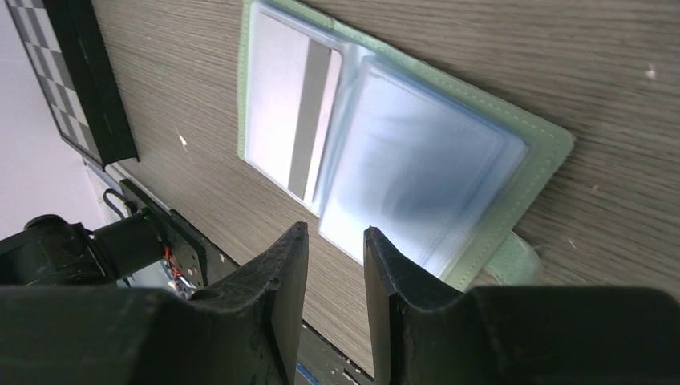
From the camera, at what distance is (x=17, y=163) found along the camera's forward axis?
1.736 feet

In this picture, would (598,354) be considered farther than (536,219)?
No

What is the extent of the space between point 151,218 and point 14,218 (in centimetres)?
34.8

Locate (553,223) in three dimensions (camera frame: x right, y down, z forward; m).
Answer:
(0.073, 0.010, 0.119)

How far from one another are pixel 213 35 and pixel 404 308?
0.211 metres

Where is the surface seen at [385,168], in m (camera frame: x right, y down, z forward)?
(0.018, -0.010, 0.141)

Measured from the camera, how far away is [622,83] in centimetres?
9.4

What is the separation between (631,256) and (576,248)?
1.4cm

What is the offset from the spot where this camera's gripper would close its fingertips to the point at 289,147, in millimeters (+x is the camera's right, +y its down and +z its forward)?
(-25, -41, 34)

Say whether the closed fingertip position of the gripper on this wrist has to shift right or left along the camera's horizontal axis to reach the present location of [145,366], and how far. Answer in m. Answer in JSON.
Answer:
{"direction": "left", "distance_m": 0.016}

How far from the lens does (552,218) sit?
0.119m

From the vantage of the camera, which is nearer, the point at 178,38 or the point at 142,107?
the point at 178,38

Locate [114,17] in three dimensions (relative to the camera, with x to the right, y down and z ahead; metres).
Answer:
(-0.200, -0.155, 0.300)

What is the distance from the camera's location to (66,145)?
0.572 meters

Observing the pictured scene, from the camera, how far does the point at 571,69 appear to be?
10.0 centimetres

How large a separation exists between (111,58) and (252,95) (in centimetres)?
25.0

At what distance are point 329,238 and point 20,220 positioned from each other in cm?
64.7

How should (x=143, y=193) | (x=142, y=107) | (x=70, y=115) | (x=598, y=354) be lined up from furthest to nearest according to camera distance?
1. (x=143, y=193)
2. (x=70, y=115)
3. (x=142, y=107)
4. (x=598, y=354)

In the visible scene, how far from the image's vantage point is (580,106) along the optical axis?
102mm

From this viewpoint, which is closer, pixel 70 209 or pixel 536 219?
pixel 536 219

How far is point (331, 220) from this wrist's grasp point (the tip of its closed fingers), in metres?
0.027

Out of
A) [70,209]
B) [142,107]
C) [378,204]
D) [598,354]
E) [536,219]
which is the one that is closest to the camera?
[598,354]

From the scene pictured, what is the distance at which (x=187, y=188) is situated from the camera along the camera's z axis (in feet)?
1.096

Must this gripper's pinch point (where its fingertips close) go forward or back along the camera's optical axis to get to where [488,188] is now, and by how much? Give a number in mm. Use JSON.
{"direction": "back", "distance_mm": 23}

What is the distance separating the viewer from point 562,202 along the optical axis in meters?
0.115

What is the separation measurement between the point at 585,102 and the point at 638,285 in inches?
2.39

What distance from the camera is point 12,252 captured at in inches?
12.41
